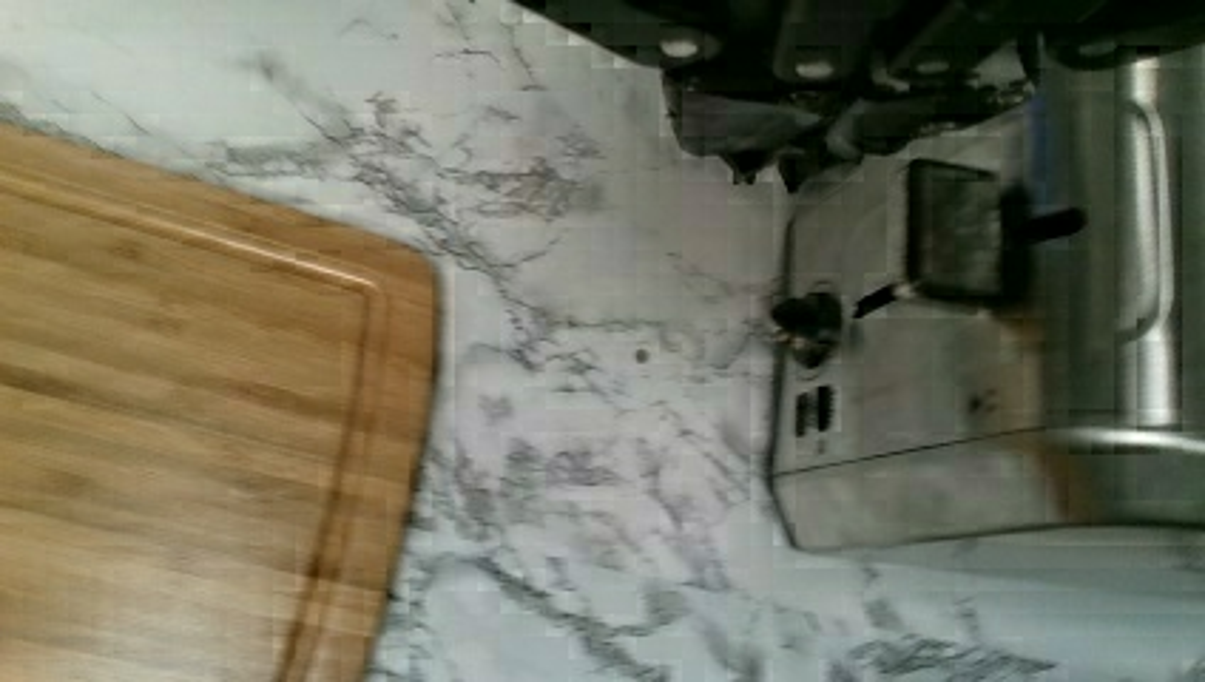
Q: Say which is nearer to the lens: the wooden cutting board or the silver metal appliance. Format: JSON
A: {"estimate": "silver metal appliance"}
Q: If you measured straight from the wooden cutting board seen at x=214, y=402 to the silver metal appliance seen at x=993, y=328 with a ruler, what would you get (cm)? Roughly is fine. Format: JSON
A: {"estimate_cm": 25}
